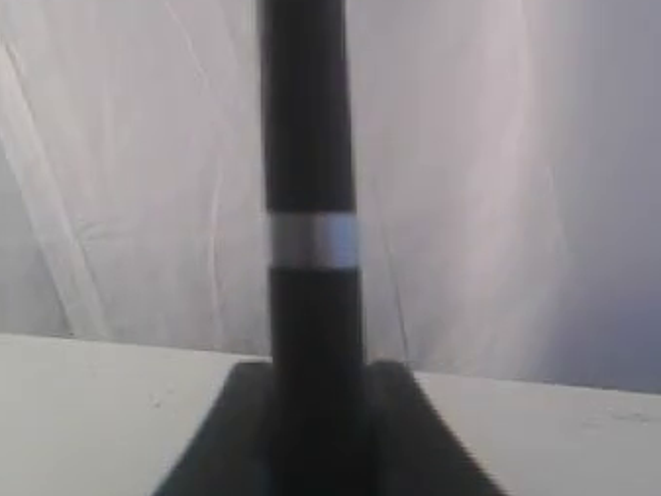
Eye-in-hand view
> Compare the depth of the spot at pixel (316, 395) and the spot at pixel (420, 381); which is closer to the camera?
the spot at pixel (316, 395)
> The spot at pixel (214, 191): less than 200 centimetres from camera?
yes
> From where the camera sits, does the spot at pixel (191, 332) lie nearer than the spot at pixel (473, 136)?
no
> Measure how far the spot at pixel (544, 224) and the spot at pixel (473, 136) are from each other.
8.4 centimetres
> How far into the scene is the spot at pixel (544, 224), counting from the camera?
73.0 centimetres
> What is the distance between the spot at pixel (191, 332) and the spot at pixel (214, 191), measured point to point?
17.5 centimetres
> what is distance between the spot at pixel (316, 395) and the spot at pixel (399, 69)
65.6 centimetres
